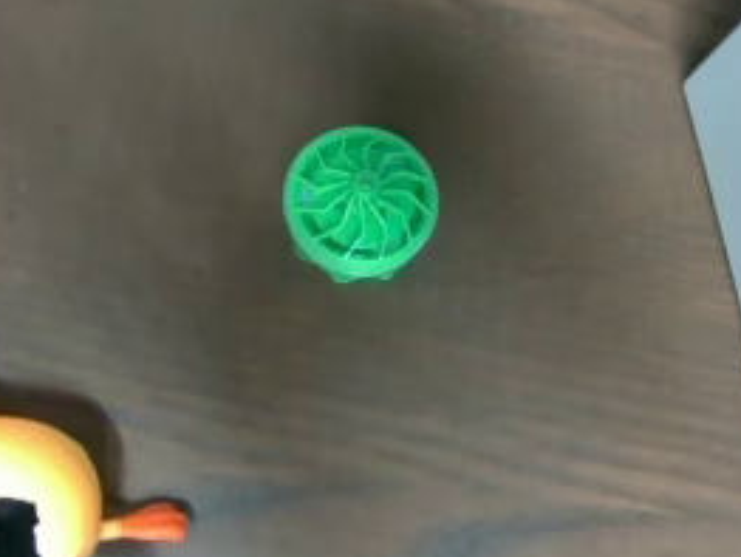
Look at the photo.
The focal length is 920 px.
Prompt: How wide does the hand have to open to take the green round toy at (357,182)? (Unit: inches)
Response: 2.0

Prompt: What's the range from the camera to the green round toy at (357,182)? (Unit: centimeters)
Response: 30.3

